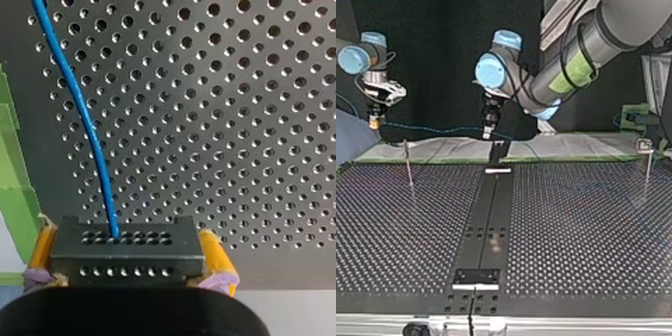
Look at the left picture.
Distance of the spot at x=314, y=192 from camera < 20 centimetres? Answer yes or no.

No

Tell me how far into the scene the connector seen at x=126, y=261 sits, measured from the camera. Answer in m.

Around 0.114 metres

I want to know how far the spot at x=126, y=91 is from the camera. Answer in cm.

Around 33.4 centimetres

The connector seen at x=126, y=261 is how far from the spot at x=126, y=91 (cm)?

Around 23.8 centimetres

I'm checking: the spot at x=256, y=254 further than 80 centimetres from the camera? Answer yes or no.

No

